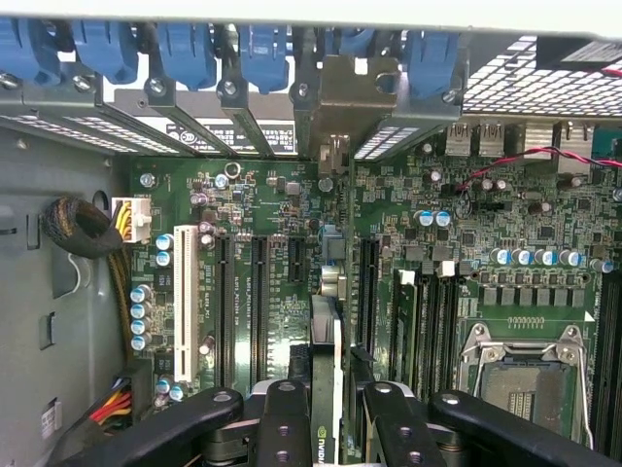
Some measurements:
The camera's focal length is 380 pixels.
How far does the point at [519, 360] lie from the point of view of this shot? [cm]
22.4 cm.

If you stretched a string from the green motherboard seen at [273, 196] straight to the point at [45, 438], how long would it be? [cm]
15.3 cm.

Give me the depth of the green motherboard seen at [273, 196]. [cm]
21.7 cm.

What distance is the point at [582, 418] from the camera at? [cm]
22.7 cm.

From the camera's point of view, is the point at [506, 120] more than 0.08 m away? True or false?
True.

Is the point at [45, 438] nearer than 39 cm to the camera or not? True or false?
True.

